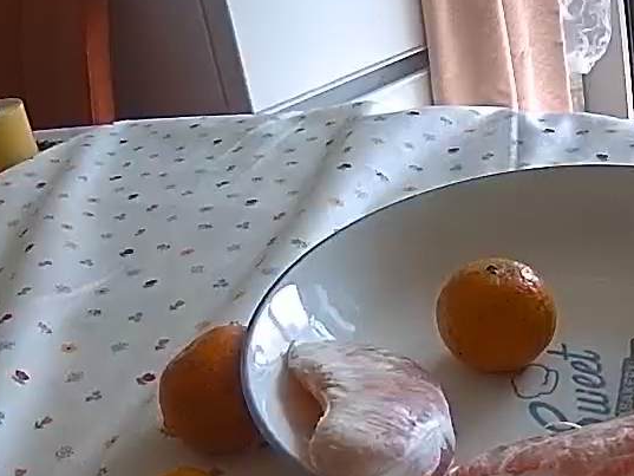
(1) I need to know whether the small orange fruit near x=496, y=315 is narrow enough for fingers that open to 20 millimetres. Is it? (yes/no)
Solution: no
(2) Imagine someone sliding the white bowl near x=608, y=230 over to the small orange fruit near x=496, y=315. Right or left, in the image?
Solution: left
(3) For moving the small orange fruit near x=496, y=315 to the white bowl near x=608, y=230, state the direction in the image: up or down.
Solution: up
